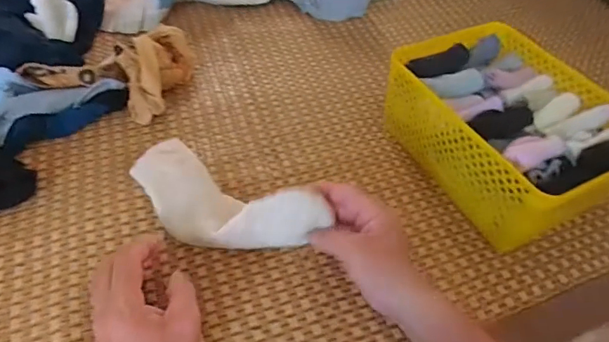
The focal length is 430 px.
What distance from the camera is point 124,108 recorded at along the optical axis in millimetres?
598

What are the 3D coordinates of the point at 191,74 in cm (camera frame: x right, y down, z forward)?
(-17.8, -15.3, 67.6)

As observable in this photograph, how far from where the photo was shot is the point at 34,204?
49.9cm

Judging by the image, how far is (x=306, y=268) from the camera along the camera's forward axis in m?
0.48

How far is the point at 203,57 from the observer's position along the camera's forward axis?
708 mm

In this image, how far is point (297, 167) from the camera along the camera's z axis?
0.56 metres

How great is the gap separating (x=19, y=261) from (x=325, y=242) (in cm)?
32.4

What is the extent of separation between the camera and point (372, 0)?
2.782ft

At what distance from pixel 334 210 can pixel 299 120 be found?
0.21 m

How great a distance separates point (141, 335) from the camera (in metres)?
0.36

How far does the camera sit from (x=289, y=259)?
485mm

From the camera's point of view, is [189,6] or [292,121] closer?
[292,121]

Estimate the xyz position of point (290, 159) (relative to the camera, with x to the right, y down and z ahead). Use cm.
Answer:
(-1.9, -1.5, 57.2)

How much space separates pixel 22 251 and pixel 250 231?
24.7cm

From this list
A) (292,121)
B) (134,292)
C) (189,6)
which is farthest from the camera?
(189,6)

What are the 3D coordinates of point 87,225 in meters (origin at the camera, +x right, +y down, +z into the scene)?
(-0.242, 0.061, 0.479)

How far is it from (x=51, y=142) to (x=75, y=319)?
0.25 meters

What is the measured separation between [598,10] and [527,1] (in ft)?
0.46

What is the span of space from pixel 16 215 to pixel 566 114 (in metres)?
0.66

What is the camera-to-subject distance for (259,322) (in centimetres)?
43.5

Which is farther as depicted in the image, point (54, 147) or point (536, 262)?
point (54, 147)

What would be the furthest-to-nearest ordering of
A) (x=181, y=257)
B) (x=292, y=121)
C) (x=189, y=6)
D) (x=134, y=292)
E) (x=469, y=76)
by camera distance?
(x=189, y=6), (x=292, y=121), (x=469, y=76), (x=181, y=257), (x=134, y=292)

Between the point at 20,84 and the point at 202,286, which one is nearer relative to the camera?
the point at 202,286
